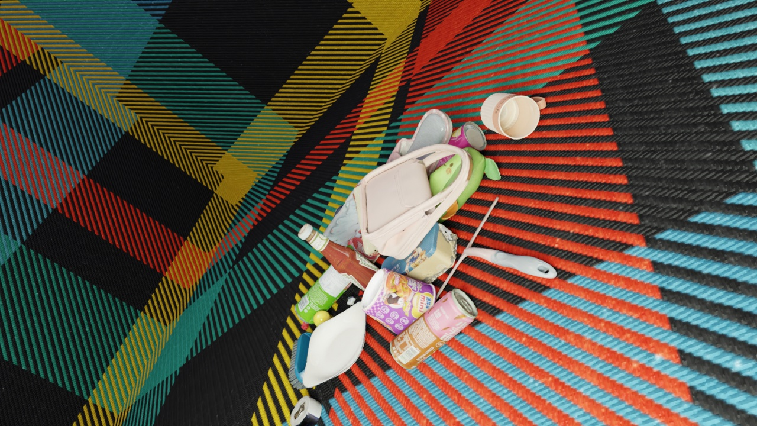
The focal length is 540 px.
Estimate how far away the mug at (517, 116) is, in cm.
108.1
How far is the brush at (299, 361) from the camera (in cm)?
117.5
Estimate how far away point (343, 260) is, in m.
1.130
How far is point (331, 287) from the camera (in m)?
1.235
